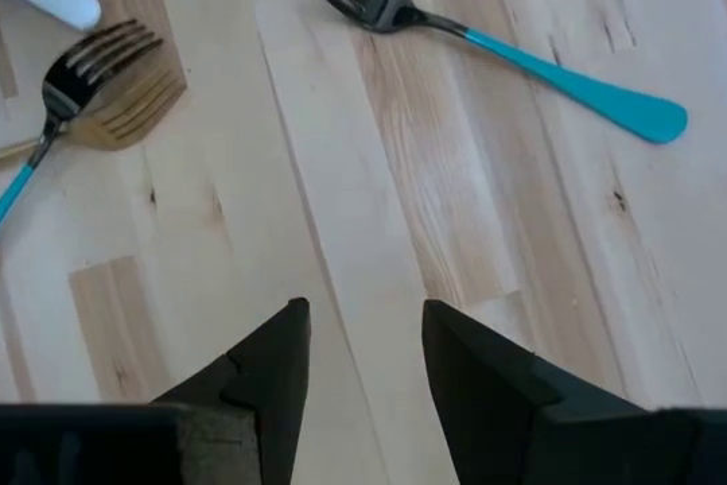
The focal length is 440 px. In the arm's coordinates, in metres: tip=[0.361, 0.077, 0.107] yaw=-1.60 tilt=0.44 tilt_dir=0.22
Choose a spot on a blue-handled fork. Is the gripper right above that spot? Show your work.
Blue-handled fork: at (645, 113)
Going straight down, the gripper lands at: (375, 297)
Offset right in the image ≈ 0.128 m
Offset up in the image ≈ 0.088 m
Image right, in the arm's axes = (cos(yaw), sin(yaw)) = (cos(-1.60), sin(-1.60)) = (-0.029, -1.000)
Image up, in the arm's axes = (-sin(yaw), cos(yaw)) = (1.000, -0.029)
Move = offset right * image right + offset up * image up = 0.128 * (-0.029, -1.000) + 0.088 * (1.000, -0.029) = (0.084, -0.131) m
Goal = tip + move = (0.361, 0.077) + (0.084, -0.131) = (0.445, -0.054) m
Length of the move = sqrt(0.084^2 + (-0.131)^2) = 0.156 m
Lined up (within 0.02 m)? 0.156 >= 0.02, so no
